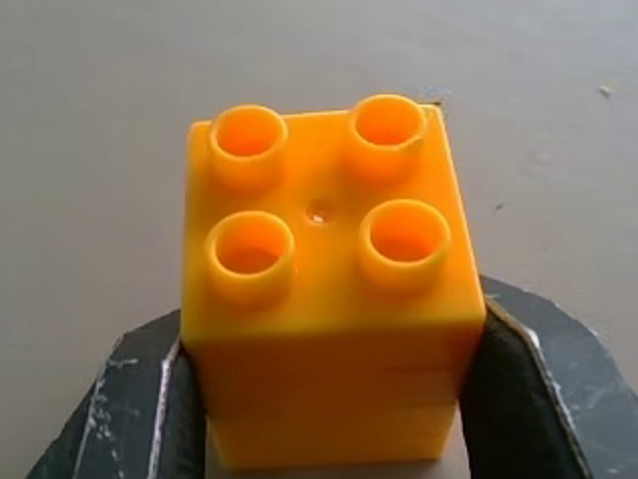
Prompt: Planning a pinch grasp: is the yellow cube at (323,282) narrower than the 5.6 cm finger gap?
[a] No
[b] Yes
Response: b

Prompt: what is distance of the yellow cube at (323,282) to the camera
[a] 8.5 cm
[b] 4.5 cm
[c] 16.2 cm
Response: a

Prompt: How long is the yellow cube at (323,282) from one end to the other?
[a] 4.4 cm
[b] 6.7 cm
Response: a

